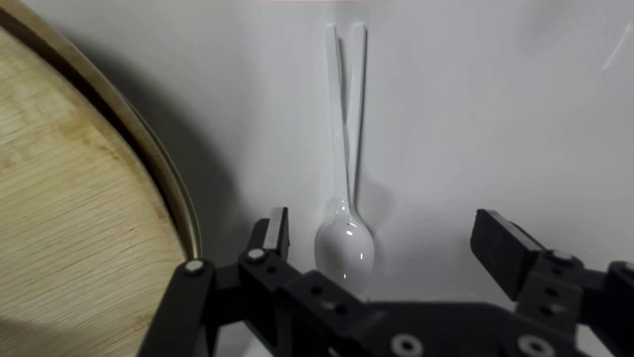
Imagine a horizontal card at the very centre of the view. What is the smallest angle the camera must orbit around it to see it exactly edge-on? 65°
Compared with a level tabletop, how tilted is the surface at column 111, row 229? 7°
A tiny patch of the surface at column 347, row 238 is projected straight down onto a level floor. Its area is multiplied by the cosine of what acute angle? 3°
